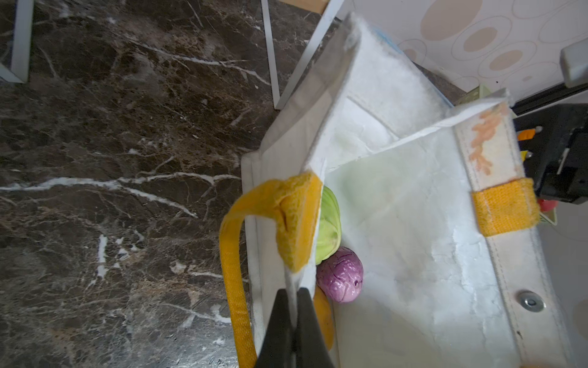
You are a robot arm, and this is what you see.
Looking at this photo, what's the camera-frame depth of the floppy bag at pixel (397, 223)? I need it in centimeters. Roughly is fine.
23cm
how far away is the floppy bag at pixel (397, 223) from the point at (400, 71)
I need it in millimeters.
171mm
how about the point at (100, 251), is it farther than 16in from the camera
No
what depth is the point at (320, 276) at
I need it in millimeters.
252mm
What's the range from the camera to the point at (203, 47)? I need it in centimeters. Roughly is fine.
30cm
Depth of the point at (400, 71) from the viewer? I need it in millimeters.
103mm
